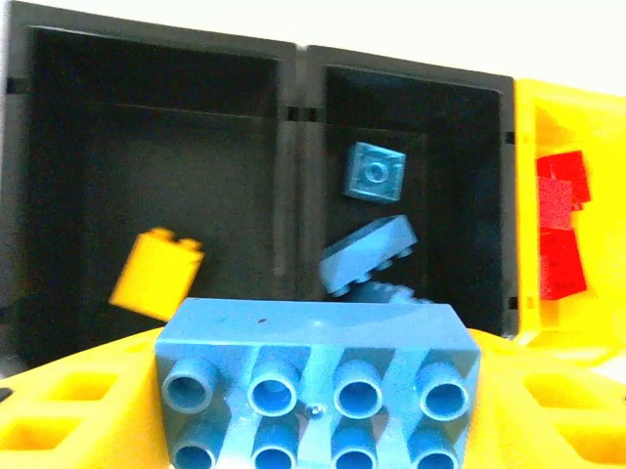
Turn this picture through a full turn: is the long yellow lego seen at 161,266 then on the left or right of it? left
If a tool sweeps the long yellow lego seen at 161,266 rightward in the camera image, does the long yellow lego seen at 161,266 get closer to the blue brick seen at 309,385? yes
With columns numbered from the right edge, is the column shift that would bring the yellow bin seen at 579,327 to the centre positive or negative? positive
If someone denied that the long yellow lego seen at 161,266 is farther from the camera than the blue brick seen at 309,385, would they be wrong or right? wrong
